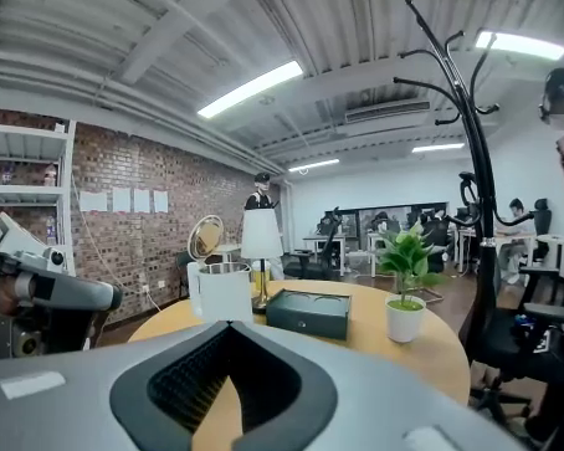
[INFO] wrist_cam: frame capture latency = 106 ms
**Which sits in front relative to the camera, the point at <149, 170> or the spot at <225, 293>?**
spot at <225, 293>

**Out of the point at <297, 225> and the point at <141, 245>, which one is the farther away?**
point at <297, 225>

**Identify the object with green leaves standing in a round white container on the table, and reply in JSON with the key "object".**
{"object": "potted plant"}

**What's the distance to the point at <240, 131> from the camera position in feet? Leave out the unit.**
10.8

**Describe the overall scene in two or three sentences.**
A round wooden table in an open office holds several items, including a lamp, a dark box and a potted plant, with a gripper in the foreground. A brick wall with papers on it and a white shelf are on the left, while a black coat rack stands on the right. Desks, office chairs and people are visible in the background under bright ceiling lights.

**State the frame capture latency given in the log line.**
106 ms

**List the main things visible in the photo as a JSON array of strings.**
["round wooden table", "table lamp", "dark green box", "potted plant", "round mirror", "white container", "coat rack", "office chairs", "desks", "people", "white shelf", "brick wall", "papers on the wall", "ceiling lights", "robot gripper"]

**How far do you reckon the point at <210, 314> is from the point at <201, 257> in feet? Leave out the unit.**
0.5

